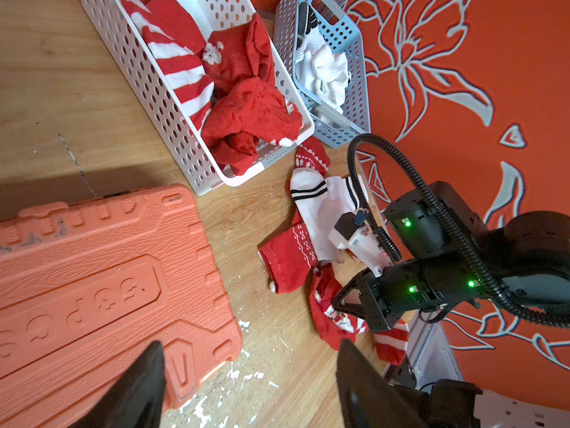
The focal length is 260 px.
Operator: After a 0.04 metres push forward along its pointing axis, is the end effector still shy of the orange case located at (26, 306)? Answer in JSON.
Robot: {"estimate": true}
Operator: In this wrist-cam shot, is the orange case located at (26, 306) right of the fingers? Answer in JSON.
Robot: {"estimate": false}
